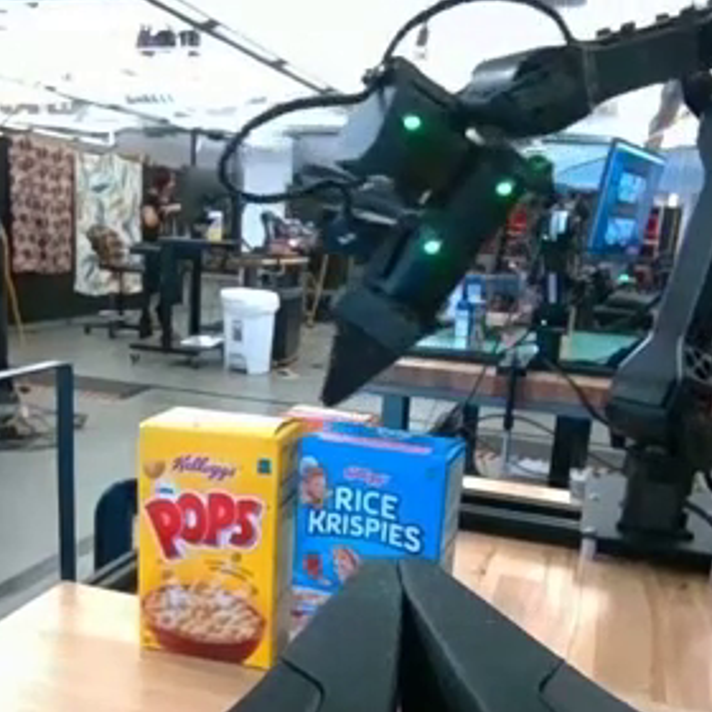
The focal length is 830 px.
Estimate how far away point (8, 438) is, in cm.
416.8
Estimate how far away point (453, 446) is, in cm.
38.8
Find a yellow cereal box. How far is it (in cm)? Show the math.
Position in the image: (217, 456)
Edges: (209, 657), (220, 413)
Size in pixels = √((220 - 209)² + (657 - 413)²) = 244 px
Real size ≈ 12.4 cm
Depth = focal length · real size / size in pixels = 830 · 12.4 / 244 = 42.2 cm
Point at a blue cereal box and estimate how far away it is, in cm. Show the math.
Position in the image: (382, 474)
Edges: (298, 524), (456, 531)
Size in pixels = √((456 - 298)² + (531 - 524)²) = 158 px
Real size ≈ 7.5 cm
Depth = focal length · real size / size in pixels = 830 · 7.5 / 158 = 39.4 cm
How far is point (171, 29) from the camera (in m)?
4.560
